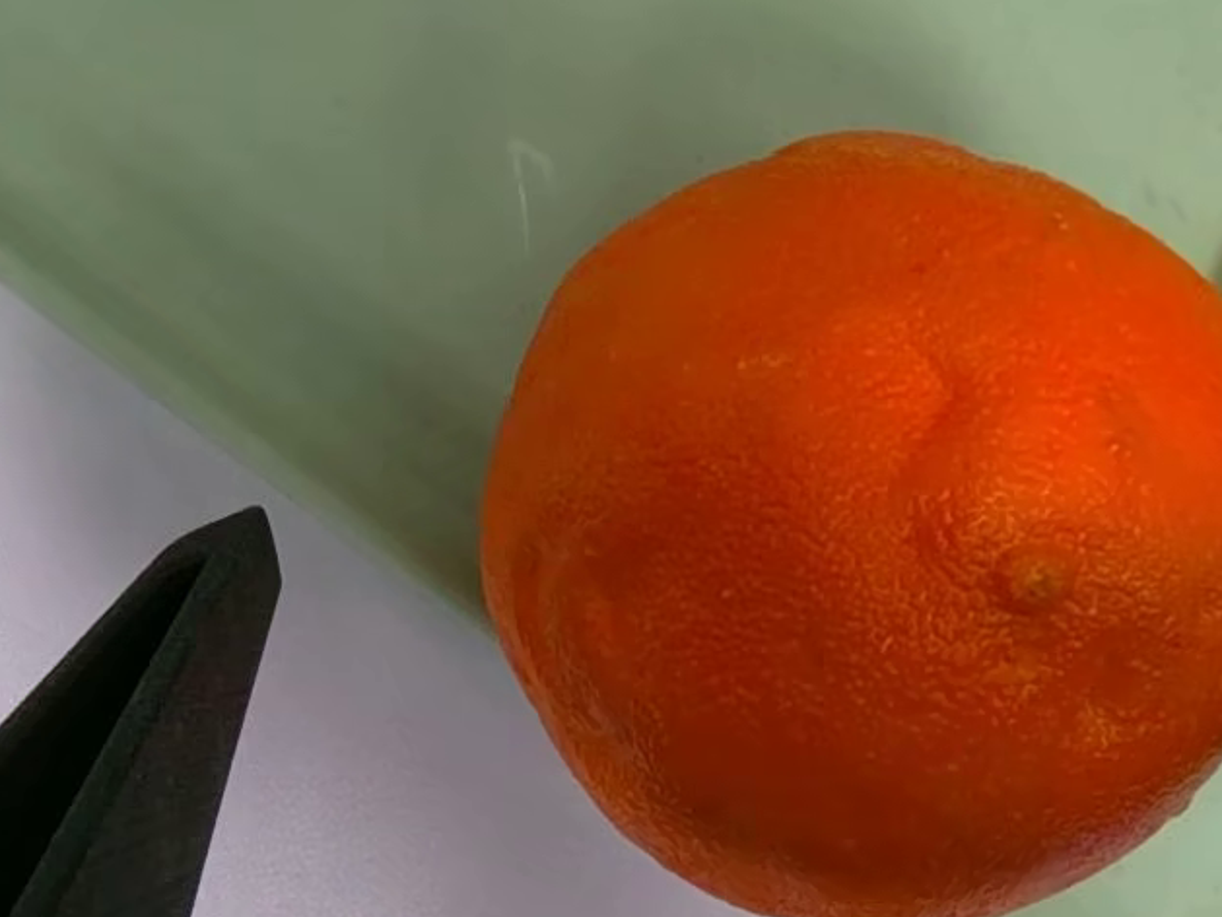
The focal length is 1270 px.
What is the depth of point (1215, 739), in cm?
9.9
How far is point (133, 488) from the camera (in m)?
0.152
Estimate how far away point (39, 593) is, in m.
0.153
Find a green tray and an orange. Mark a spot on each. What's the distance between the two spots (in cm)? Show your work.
Green tray: at (272, 125), depth ≈ 14.4 cm
Orange: at (894, 539), depth ≈ 8.5 cm
Gap in the image plane ≈ 7.8 cm
Depth gap = 14.4 − 8.5 = 5.9 cm
Straight-line distance = √(gap in the image plane² + depth gap²) = √(7.8² + 5.9²) = 9.8 cm
